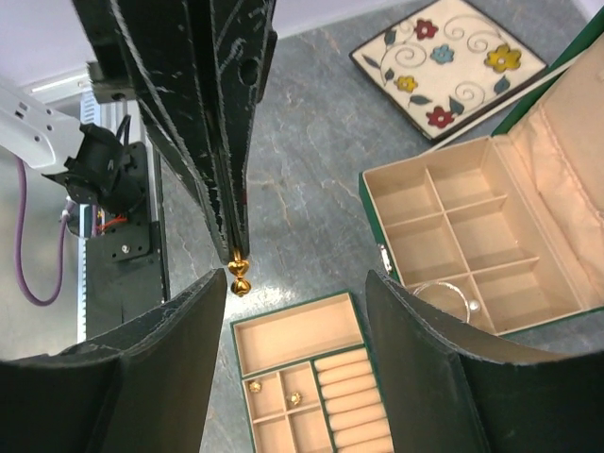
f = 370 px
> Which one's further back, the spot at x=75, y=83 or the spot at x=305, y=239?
the spot at x=75, y=83
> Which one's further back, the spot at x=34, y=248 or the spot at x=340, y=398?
the spot at x=34, y=248
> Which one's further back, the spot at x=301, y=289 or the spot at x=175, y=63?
the spot at x=301, y=289
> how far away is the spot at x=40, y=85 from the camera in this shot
69.4cm
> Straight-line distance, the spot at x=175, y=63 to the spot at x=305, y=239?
39.8cm
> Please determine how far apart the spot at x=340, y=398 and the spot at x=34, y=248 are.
51.0cm
